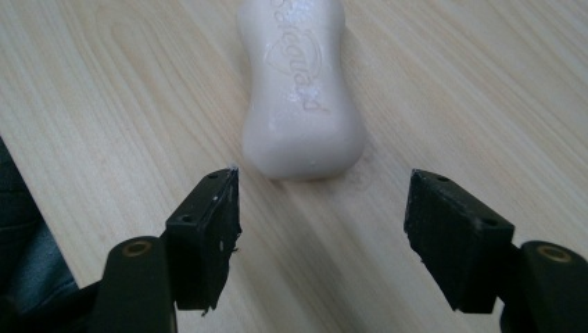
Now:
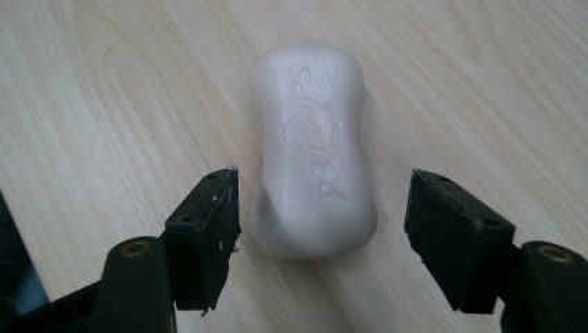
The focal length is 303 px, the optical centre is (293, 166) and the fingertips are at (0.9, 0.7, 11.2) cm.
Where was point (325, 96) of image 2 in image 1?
[306, 23]
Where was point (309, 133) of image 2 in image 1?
[292, 56]
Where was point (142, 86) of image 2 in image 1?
[133, 38]
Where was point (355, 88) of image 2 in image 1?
[335, 16]
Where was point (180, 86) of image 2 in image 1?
[170, 37]
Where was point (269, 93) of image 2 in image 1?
[253, 26]
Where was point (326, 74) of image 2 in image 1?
[306, 3]
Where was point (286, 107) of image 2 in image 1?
[269, 35]
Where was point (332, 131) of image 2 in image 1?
[314, 53]
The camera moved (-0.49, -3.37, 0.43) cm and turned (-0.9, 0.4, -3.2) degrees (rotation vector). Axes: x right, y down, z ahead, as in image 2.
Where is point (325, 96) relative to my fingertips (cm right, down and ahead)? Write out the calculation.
Match in image 1: (306, 23)
Lens distortion: small
Corrected for the turn = (306, 23) rotated by (0.9, -0.4, 3.2) degrees = (312, 18)
Disparity in y = 18 - 96 = -78 px
Pixels from centre = 18 - 166 = -148 px
Depth = (focal length * move down - pixels from centre * move ahead) / disparity = (303 * (-3.37) - (-148) * 0.43) / (-78) = (-1021.11 - (-63.64)) / (-78) = -957.47 / (-78) = 12.3 cm
Right of the camera = (x - centre x) * depth / focal length = (325 - 293) * 12.3 / 303 = 1.3 cm
Down from the camera = (y - centre y) * depth / focal length = (96 - 166) * 12.3 / 303 = -2.8 cm
Offset = (right, down, depth) - fingertips = (1.3, -2.8, 12.3) - (0.9, 0.7, 11.2) = (0.4, -3.5, 1.1) cm
If I closed now, would that point be between the fingertips? no
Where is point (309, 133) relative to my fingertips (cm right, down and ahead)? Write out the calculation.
Match in image 1: (292, 56)
Lens distortion: small
Corrected for the turn = (292, 56) rotated by (0.9, -0.4, 3.2) degrees = (296, 51)
Disparity in y = 51 - 133 = -82 px
Pixels from centre = 51 - 166 = -115 px
Depth = (focal length * move down - pixels from centre * move ahead) / disparity = (303 * (-3.37) - (-115) * 0.43) / (-82) = (-1021.11 - (-49.45)) / (-82) = -971.66 / (-82) = 11.8 cm
Right of the camera = (x - centre x) * depth / focal length = (309 - 293) * 11.8 / 303 = 0.6 cm
Down from the camera = (y - centre y) * depth / focal length = (133 - 166) * 11.8 / 303 = -1.3 cm
Offset = (right, down, depth) - fingertips = (0.6, -1.3, 11.8) - (0.9, 0.7, 11.2) = (-0.3, -2.0, 0.6) cm
If I closed now, would that point be between the fingertips? maybe
